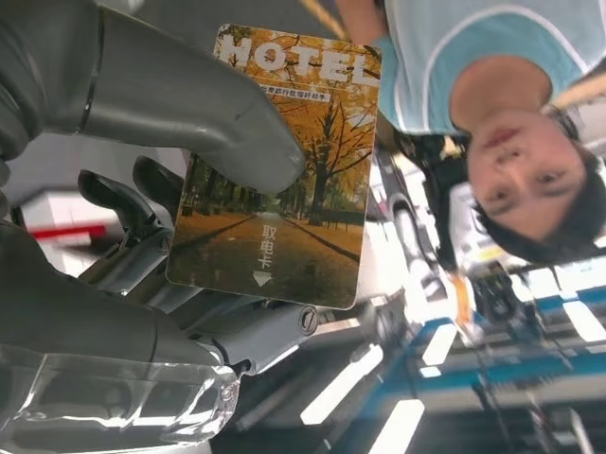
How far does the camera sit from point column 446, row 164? 6.0 feet.
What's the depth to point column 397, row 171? 6.4 feet.
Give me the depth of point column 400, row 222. 6.2 feet.
